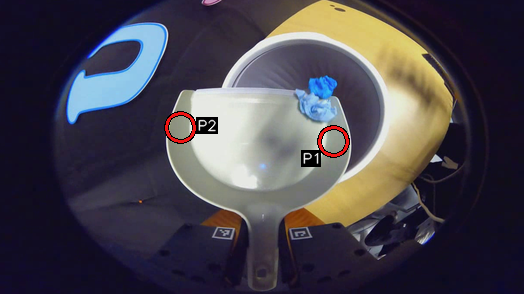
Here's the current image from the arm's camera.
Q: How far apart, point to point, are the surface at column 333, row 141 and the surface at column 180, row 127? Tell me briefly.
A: Approximately 17.3 cm.
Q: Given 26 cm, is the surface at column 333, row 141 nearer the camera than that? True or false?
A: True
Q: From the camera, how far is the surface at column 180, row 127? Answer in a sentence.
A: I'd say 13.3 cm.
